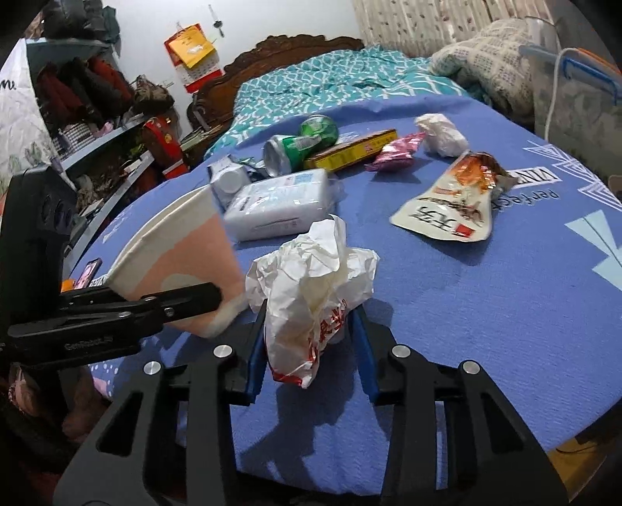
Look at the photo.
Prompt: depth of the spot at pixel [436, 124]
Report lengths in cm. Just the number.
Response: 22.6

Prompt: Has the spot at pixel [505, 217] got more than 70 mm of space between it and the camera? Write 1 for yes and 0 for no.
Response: 1

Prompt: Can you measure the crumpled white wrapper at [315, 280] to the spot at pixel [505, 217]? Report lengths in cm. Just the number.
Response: 17.9

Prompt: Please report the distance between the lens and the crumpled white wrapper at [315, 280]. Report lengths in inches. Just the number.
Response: 3.6

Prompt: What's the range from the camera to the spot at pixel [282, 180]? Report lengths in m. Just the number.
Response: 0.227

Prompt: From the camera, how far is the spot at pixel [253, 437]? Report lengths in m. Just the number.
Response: 0.101

